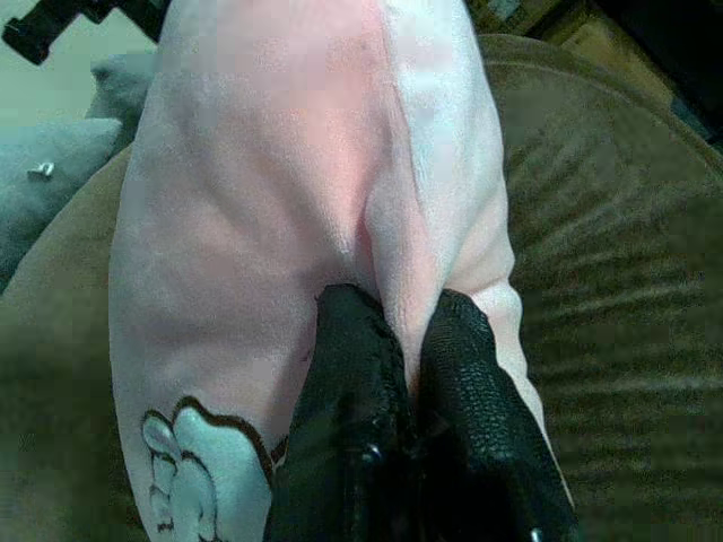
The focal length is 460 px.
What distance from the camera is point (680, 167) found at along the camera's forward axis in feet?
1.760

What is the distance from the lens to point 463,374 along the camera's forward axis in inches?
2.55

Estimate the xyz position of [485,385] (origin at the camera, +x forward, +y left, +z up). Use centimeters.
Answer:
(6.3, -1.7, -1.6)

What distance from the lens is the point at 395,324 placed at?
75mm

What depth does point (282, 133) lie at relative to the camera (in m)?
0.097

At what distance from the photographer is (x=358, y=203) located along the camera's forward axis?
92mm

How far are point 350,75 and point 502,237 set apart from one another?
0.054 m

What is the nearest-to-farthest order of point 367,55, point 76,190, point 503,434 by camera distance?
point 503,434, point 367,55, point 76,190

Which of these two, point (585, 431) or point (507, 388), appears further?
point (585, 431)

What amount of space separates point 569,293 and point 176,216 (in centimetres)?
52.2

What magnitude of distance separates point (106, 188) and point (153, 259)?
1.243 ft

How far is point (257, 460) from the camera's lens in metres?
0.108

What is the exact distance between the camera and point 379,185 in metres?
0.089

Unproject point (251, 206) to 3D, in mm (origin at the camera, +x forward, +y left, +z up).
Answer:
(105, 25, 14)

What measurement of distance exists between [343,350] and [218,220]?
0.197ft

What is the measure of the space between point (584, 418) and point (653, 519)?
0.337 feet

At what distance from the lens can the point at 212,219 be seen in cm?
11.4

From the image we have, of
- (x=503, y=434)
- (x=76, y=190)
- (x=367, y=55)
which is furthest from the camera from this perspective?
(x=76, y=190)

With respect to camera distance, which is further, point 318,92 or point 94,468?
point 94,468

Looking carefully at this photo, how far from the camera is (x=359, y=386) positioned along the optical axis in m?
0.061

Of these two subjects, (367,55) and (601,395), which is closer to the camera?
(367,55)

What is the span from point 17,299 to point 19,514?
0.162 m

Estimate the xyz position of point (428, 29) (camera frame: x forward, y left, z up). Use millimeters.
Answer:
(97, -14, 50)
